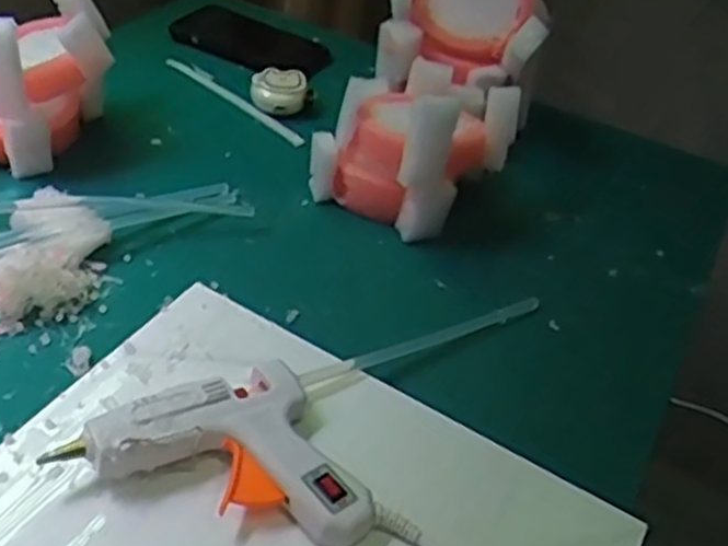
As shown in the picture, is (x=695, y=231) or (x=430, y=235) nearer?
(x=430, y=235)

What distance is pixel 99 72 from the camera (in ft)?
1.981

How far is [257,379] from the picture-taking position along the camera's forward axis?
46.5 centimetres

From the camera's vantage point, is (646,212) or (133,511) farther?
(646,212)

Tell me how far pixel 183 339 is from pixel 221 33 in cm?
42.9

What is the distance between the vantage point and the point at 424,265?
611mm

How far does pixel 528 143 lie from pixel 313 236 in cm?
27.3

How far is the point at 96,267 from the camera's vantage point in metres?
0.546

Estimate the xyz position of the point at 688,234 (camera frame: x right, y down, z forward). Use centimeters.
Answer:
(32.2, -3.9, 85.5)

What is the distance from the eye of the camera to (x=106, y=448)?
399 millimetres

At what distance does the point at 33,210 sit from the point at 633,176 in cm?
55.0

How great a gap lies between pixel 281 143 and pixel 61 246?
229 millimetres

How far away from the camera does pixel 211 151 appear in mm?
677

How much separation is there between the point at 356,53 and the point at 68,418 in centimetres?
49.8

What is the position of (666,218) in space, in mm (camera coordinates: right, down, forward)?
(298, -55, 848)

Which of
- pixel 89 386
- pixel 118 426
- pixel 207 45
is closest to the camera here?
pixel 118 426

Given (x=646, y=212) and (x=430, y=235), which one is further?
(x=646, y=212)

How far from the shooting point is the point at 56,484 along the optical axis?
415 mm

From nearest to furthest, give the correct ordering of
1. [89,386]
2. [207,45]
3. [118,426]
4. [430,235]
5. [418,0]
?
[118,426] < [89,386] < [430,235] < [418,0] < [207,45]

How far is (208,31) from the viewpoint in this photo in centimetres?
81.3

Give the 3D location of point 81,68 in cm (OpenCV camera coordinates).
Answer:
(-20.5, -14.9, 58.9)

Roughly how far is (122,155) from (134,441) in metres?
0.318

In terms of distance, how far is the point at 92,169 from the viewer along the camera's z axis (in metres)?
0.640
